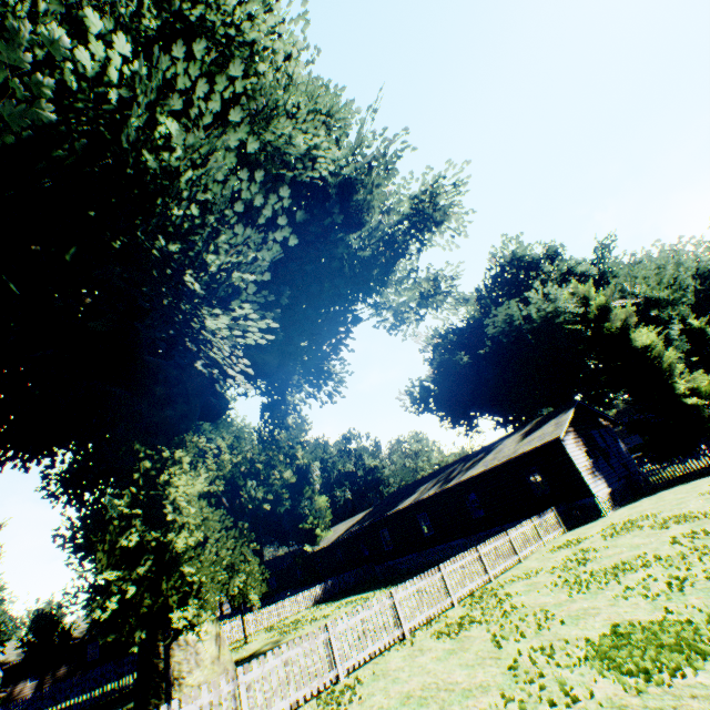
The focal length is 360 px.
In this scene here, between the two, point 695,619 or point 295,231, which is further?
point 295,231

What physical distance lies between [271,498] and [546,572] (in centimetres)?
3748

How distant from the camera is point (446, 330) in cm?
4781

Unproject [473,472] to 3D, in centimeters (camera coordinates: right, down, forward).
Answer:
(811, 803, 2436)

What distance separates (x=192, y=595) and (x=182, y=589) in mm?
348

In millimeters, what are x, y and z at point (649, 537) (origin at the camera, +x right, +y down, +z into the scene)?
(9671, 5992, 11656)

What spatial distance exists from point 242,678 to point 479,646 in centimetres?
540

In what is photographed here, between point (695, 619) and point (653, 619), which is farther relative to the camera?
point (653, 619)

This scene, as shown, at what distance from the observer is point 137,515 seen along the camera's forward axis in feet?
32.8

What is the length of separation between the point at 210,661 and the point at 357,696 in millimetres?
7223

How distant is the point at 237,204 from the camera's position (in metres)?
12.2

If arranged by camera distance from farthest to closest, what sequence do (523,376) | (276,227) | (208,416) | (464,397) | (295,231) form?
(464,397), (523,376), (295,231), (208,416), (276,227)

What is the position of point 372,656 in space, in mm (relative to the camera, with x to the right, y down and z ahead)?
(481, 8418, 9922)

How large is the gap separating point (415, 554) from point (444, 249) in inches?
948

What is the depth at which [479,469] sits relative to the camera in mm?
23797

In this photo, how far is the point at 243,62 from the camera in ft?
58.0

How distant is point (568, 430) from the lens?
22.5m

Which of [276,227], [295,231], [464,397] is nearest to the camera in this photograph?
[276,227]

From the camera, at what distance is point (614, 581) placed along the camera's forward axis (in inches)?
348

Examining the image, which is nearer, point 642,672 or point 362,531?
point 642,672

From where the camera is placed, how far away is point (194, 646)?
12102 millimetres

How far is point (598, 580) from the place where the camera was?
30.1 feet

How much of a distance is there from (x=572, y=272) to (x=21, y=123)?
4585 cm
